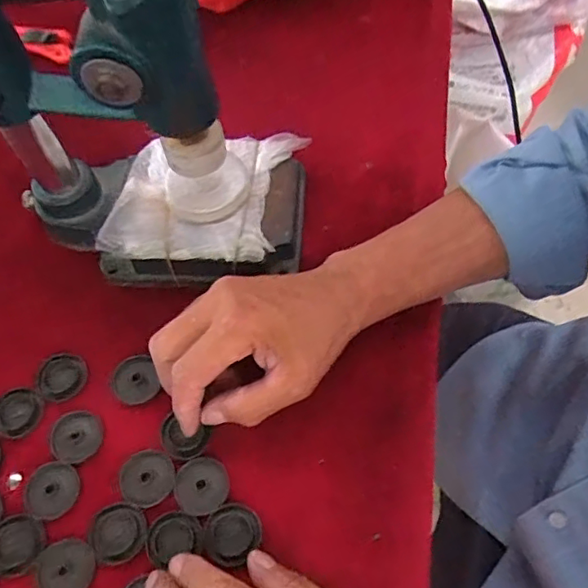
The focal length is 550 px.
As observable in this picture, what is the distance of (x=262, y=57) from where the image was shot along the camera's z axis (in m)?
0.518

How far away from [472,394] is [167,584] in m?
0.342

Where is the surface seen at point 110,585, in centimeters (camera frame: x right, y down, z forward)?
(-10.4, 16.6, 31.6)

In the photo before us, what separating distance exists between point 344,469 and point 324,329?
0.088 meters

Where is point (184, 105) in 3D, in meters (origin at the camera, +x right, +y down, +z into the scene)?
(-0.061, -0.105, 0.308)

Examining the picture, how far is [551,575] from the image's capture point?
15.18 inches

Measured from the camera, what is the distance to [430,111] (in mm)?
486

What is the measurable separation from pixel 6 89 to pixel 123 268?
14.2 centimetres

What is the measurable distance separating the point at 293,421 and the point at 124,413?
0.111 meters

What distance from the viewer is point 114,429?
0.356 meters

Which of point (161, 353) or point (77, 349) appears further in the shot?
point (77, 349)

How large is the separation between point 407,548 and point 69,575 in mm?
196

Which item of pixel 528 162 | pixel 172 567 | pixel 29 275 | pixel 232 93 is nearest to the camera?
pixel 172 567

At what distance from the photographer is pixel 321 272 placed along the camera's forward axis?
35.8cm

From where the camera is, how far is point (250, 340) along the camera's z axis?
1.013 feet

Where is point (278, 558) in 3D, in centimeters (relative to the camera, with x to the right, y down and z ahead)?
(-0.9, 15.1, 31.8)

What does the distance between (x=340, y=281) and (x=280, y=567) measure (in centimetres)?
16.7

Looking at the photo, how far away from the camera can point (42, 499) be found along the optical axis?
1.108 feet

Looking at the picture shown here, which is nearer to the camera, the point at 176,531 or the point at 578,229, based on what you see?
the point at 176,531

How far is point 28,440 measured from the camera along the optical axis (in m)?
0.355

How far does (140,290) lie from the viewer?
40.1cm

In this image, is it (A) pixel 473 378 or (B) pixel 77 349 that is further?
(A) pixel 473 378

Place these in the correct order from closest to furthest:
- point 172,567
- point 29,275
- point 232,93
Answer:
point 172,567 < point 29,275 < point 232,93
